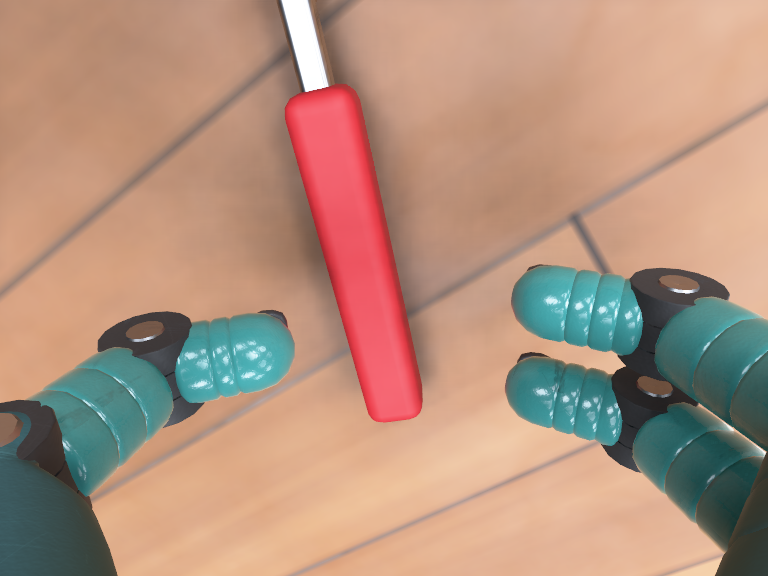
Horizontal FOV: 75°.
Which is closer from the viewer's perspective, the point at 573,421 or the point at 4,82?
the point at 573,421

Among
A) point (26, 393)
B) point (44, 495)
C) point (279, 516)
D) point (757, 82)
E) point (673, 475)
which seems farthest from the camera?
point (279, 516)

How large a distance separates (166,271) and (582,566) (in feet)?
0.651

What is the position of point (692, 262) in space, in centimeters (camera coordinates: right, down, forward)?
(9.0, -0.7, 14.6)

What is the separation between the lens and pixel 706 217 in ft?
0.458

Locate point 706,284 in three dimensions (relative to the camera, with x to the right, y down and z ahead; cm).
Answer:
(5.9, -0.1, 9.1)

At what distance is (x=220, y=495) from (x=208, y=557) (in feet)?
0.130

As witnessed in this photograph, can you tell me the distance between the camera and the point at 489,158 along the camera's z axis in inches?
5.34

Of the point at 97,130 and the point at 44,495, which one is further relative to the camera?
the point at 97,130

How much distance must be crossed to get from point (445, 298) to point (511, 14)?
7.8 centimetres

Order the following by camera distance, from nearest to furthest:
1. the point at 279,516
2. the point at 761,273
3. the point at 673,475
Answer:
the point at 673,475, the point at 761,273, the point at 279,516

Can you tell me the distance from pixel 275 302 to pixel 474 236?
65mm

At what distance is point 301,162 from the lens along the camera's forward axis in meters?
0.122

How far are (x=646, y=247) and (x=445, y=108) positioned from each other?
0.232 ft

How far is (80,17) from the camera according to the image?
0.126 metres

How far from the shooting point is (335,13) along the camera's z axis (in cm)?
12.2

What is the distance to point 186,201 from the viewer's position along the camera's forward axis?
146 mm

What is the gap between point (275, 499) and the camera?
198 millimetres

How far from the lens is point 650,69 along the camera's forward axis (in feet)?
0.407

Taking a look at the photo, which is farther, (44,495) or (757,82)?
(757,82)

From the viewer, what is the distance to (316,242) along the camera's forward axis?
0.149m

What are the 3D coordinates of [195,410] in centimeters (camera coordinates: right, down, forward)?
(-4.1, 2.6, 10.8)

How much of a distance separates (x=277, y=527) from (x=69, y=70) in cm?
17.7
